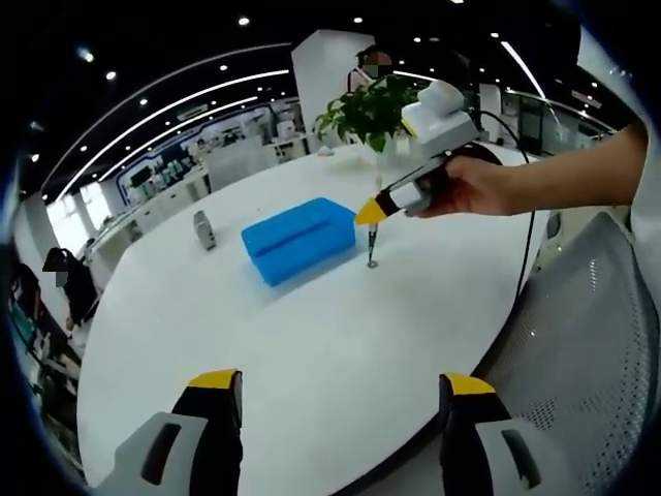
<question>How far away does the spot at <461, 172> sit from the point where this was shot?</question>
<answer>7.1 inches.</answer>
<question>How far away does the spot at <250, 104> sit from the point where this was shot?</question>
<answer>152.8 inches.</answer>
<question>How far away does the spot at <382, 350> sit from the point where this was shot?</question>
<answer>8.2 inches.</answer>
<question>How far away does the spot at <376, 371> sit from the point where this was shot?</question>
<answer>7.5 inches.</answer>
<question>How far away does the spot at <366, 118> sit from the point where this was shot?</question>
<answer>22.5 inches.</answer>
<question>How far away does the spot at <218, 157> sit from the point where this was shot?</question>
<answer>52.2 inches.</answer>
